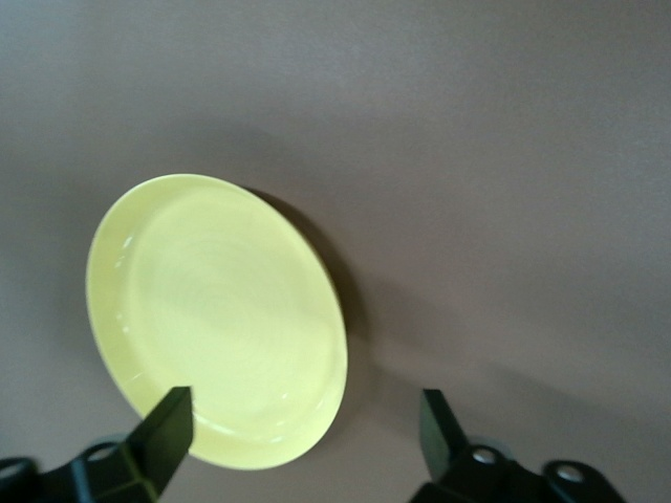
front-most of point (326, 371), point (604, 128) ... Point (604, 128).
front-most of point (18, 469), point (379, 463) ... Point (18, 469).
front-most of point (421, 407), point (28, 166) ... Point (421, 407).
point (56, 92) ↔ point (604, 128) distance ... 31cm.
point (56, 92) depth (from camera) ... 26cm.
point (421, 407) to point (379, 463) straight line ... 11cm.
